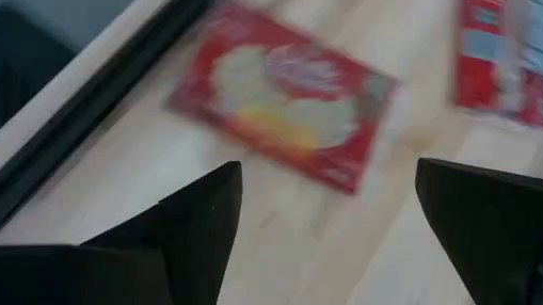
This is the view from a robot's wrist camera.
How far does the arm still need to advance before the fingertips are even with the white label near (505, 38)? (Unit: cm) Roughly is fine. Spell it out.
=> Twenty-seven centimetres
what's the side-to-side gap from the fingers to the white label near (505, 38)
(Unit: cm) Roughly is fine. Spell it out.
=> Right by twenty-one centimetres
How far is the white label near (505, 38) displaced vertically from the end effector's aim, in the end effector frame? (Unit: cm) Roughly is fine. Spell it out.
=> Up by one centimetre
